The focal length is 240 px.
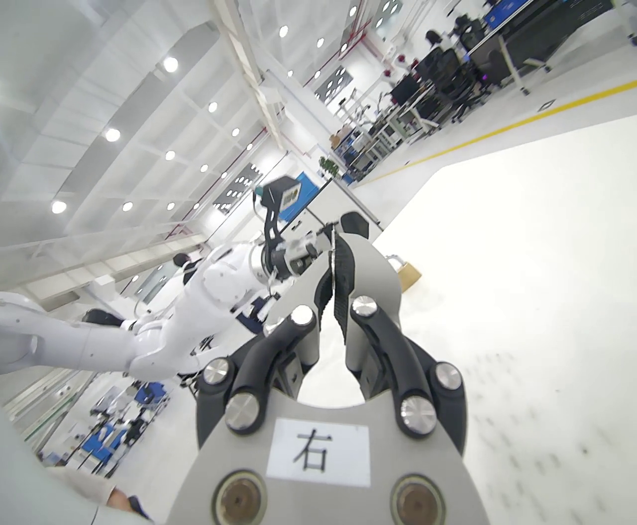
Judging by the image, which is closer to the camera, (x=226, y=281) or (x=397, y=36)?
(x=226, y=281)

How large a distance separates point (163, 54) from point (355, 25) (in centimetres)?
491.7

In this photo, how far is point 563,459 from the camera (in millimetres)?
122

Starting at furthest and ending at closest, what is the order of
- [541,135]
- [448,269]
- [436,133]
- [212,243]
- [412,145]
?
[212,243], [412,145], [436,133], [541,135], [448,269]

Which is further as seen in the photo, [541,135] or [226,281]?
[541,135]

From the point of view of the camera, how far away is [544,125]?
1.720m

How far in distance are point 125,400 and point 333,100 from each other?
7821 millimetres

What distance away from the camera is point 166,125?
387.7 cm

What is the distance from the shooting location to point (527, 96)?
2.304 metres

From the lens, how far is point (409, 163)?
4.212 metres

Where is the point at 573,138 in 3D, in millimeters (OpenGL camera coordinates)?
(345, 151, -305)

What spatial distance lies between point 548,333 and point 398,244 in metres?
0.353

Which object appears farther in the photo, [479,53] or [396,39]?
[396,39]

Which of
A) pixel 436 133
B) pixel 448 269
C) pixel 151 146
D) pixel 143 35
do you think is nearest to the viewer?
pixel 448 269

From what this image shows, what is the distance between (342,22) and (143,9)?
14.711 feet

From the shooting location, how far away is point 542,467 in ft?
0.417

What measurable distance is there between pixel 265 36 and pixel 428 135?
3.549 m

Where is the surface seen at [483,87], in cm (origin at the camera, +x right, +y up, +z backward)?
(255.7, 257.7, -366.4)

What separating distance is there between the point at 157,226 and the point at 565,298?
6958mm

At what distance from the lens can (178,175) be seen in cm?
506.4

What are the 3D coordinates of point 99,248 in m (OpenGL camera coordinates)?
(-4.546, -0.018, -4.451)

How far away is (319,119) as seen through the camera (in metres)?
5.159

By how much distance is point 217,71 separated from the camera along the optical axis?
155.49 inches
